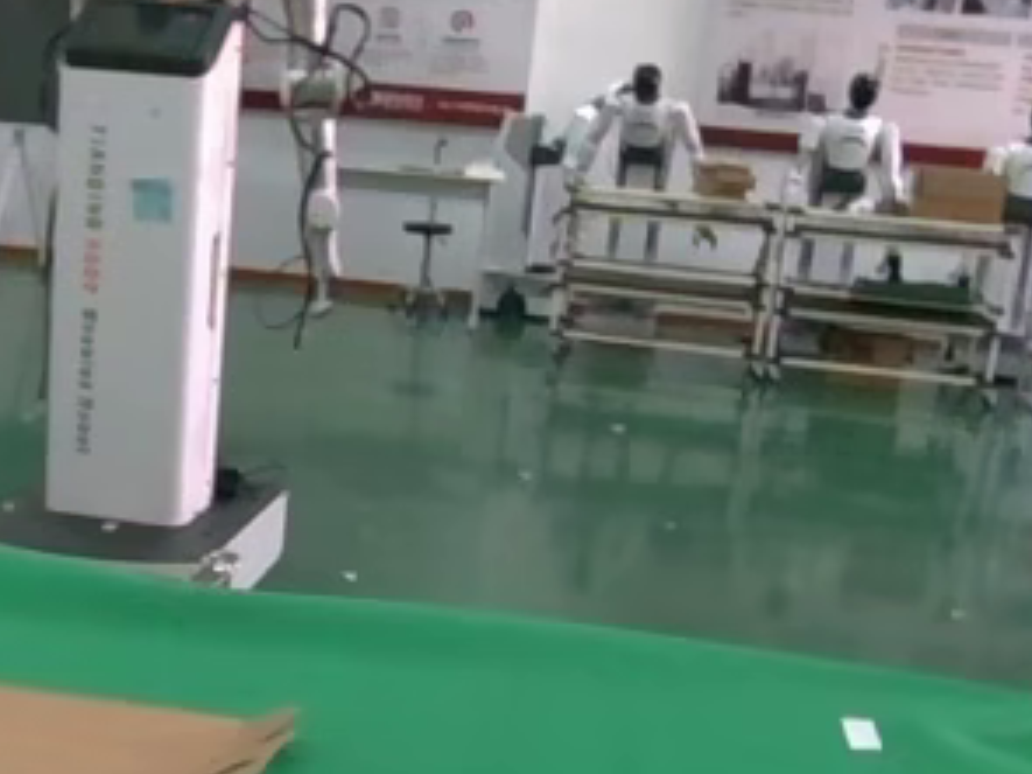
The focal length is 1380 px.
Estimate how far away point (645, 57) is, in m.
6.370
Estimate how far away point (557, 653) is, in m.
0.778
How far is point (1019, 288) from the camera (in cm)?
583.8
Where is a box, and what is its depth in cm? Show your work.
Pixel: (953, 194)
Edges: (916, 190), (1003, 200)
Size in the image = √((1003 − 916)² + (200 − 190)²) = 88 px
True size ≈ 35.7 cm
Distance = focal length × true size ÷ size in the image = 1380 × 35.7 ÷ 88 = 559.8 cm
